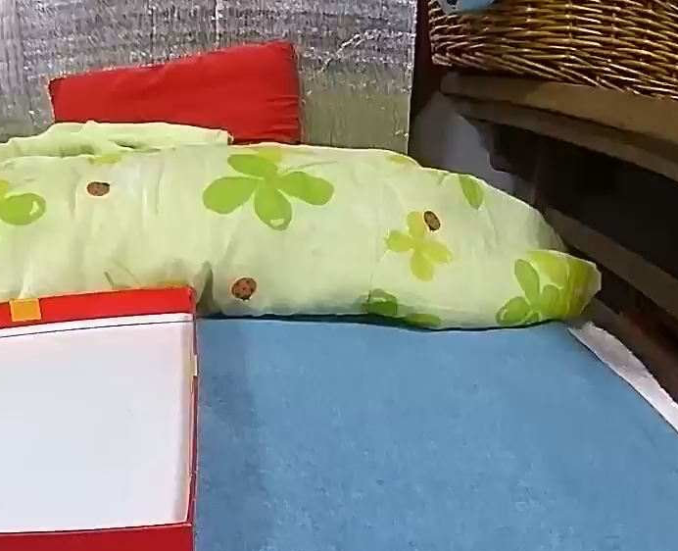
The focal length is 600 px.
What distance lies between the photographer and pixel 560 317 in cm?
58.0

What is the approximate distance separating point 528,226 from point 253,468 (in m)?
0.43

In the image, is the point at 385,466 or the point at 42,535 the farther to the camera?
the point at 385,466

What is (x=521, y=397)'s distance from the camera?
1.405 feet

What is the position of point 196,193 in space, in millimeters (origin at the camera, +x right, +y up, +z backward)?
(-110, 69, -475)

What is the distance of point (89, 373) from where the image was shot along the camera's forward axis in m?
0.39

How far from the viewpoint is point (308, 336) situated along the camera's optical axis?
476mm

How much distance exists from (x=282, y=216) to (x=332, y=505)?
254mm

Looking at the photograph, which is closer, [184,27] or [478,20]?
[478,20]

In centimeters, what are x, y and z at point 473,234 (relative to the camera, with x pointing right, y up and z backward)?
(12.4, 4.2, -55.3)

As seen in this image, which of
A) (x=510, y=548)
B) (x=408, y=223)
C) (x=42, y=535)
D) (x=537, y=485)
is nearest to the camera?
(x=42, y=535)

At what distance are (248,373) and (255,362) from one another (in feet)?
0.05

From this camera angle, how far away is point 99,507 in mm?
263

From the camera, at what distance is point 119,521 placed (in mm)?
255

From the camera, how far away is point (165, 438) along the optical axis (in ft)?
1.06

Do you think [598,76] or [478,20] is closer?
[598,76]

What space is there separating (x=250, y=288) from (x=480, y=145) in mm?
798

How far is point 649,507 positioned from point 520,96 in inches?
22.84

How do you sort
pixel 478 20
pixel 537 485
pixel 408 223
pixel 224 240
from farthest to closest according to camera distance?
pixel 478 20, pixel 408 223, pixel 224 240, pixel 537 485

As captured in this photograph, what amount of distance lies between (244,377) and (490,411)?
172 mm

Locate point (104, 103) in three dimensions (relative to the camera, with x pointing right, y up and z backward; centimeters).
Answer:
(-37.2, 31.3, -94.5)

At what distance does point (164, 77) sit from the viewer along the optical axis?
95.7 centimetres

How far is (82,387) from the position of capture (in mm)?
367
